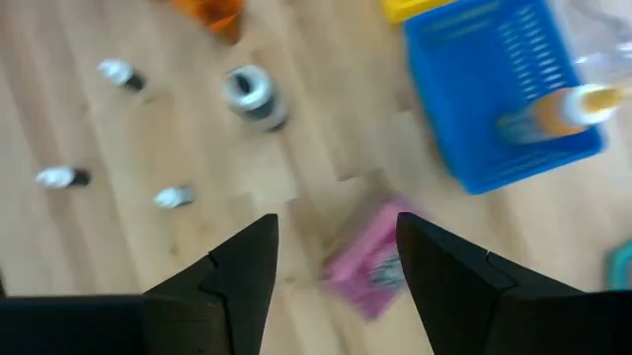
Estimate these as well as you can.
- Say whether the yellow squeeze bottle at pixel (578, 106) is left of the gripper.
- no
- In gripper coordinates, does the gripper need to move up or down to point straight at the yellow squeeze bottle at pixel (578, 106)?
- Up.
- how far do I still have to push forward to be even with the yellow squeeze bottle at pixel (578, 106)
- About 118 millimetres.
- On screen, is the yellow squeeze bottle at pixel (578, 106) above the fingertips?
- Yes.
